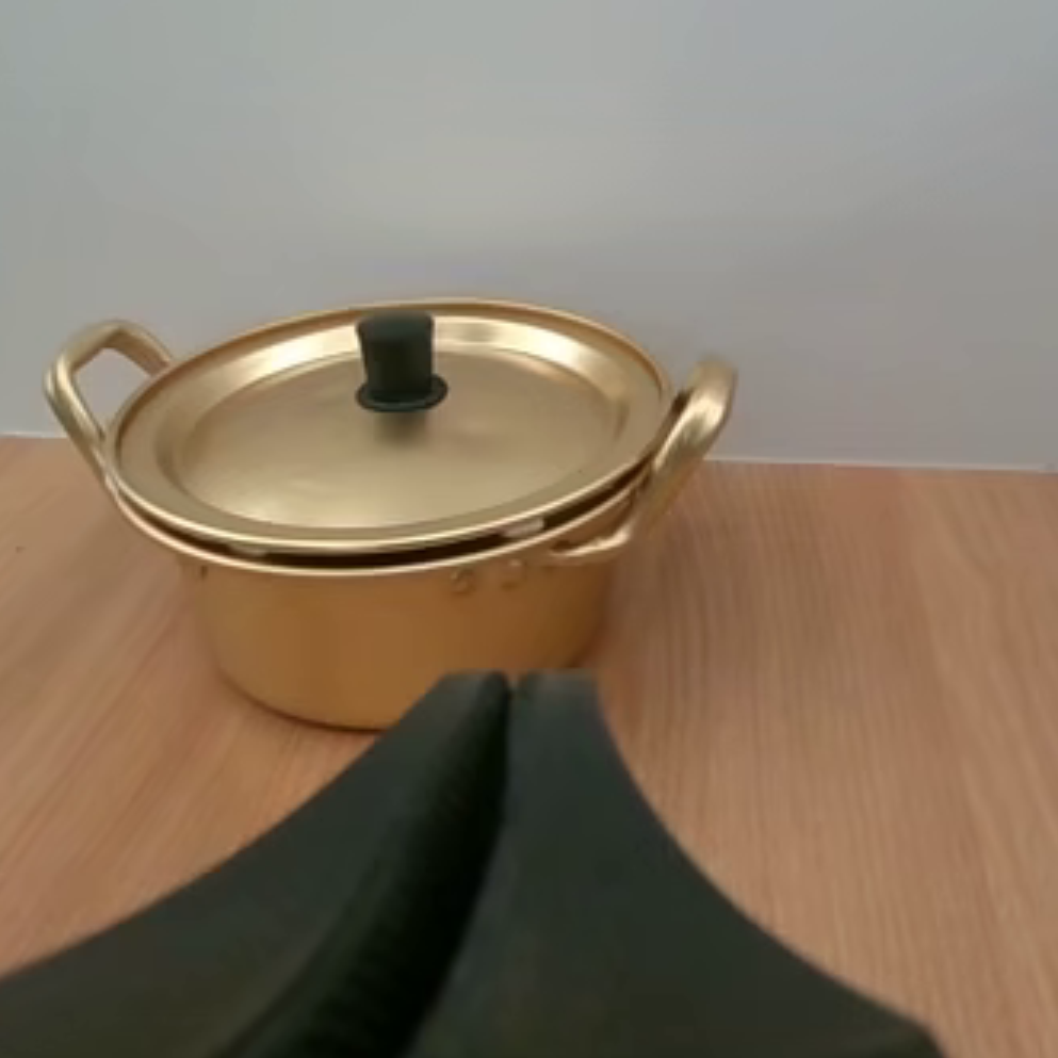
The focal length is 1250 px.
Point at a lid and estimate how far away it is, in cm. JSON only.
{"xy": [378, 429], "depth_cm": 36.2}
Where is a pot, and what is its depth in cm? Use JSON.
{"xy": [397, 500], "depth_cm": 33.1}
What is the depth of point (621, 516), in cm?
35.2
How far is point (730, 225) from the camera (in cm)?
46.4
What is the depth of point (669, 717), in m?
0.365
